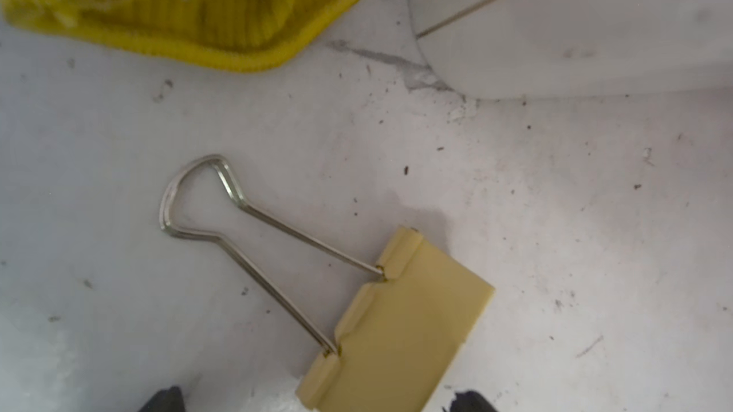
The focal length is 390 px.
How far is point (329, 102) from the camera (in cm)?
10.2
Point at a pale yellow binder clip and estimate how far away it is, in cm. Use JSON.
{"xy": [371, 379], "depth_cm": 10.0}
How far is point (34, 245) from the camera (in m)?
0.086
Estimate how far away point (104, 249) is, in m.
0.090
